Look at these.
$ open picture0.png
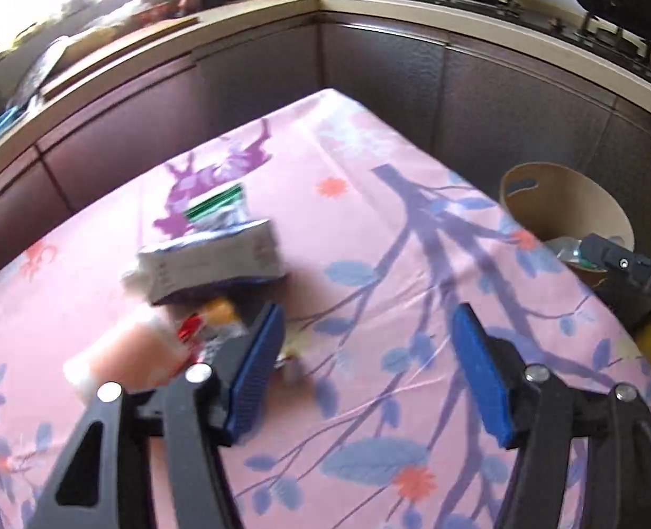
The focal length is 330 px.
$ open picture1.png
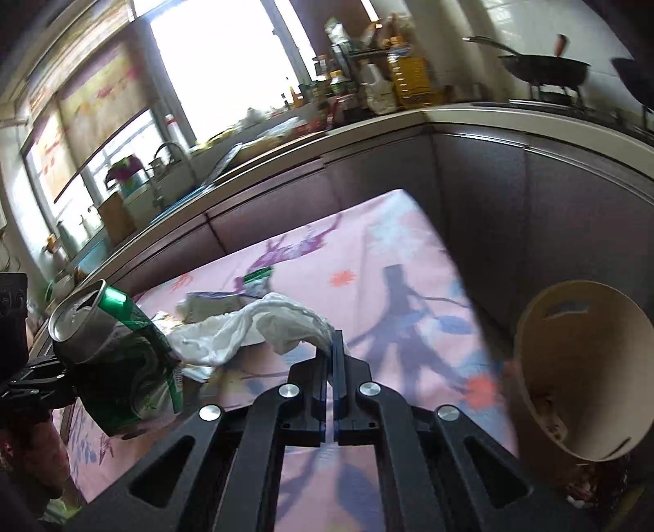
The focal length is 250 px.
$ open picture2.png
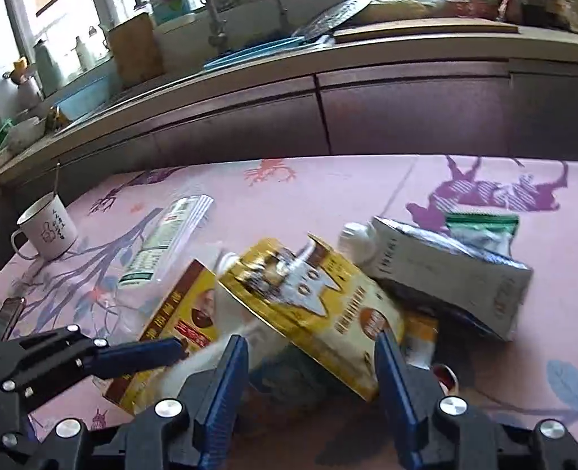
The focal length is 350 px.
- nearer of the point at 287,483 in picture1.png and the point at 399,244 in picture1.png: the point at 287,483 in picture1.png
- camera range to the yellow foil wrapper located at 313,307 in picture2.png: 7.0 inches
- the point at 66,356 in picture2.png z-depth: 5.9 inches
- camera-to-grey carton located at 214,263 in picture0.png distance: 9.0 inches
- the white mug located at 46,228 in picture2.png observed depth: 18.3 inches
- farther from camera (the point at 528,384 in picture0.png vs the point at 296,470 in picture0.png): the point at 296,470 in picture0.png
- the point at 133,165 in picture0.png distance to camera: 23.0 inches
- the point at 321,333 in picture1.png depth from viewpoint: 4.5 inches
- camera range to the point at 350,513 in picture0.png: 6.6 inches
